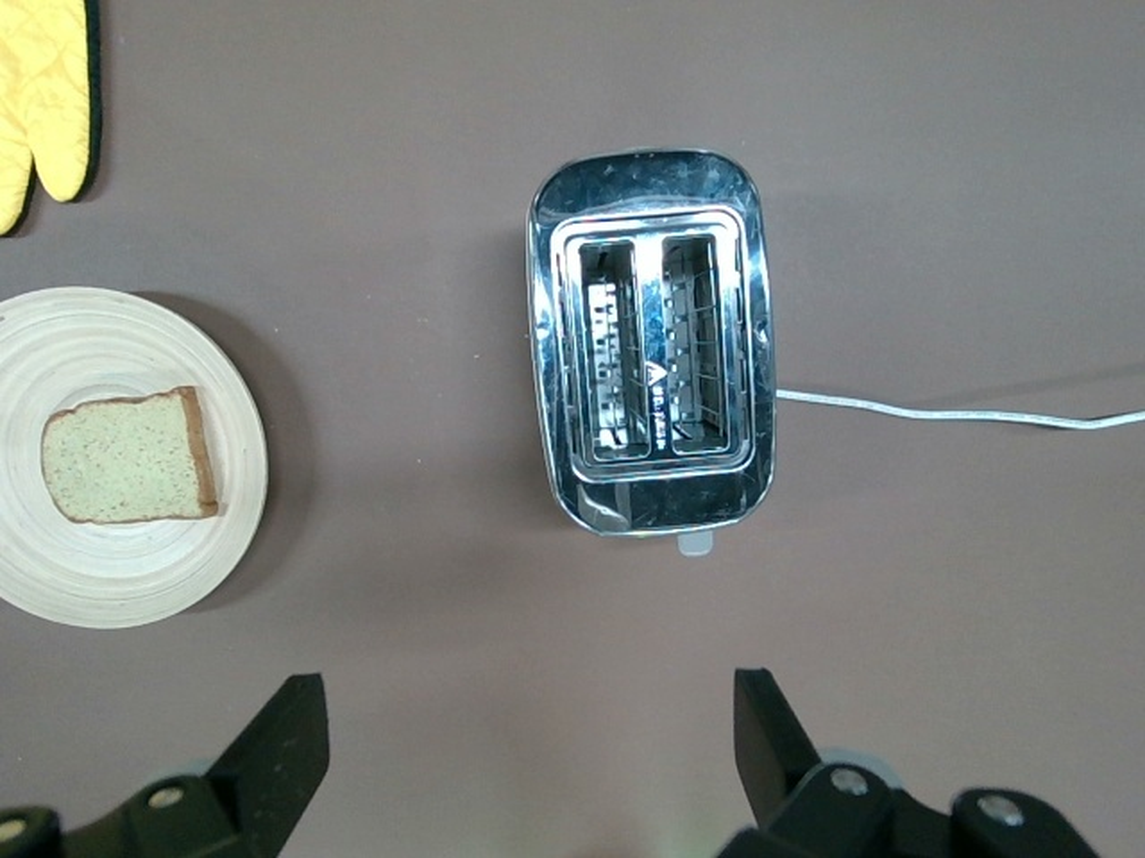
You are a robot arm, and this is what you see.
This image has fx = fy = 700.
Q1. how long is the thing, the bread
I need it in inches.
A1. 6.0 inches.

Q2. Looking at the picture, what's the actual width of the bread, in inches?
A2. 4.3 inches.

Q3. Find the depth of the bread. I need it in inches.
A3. 23.8 inches.

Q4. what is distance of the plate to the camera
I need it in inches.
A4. 23.7 inches.

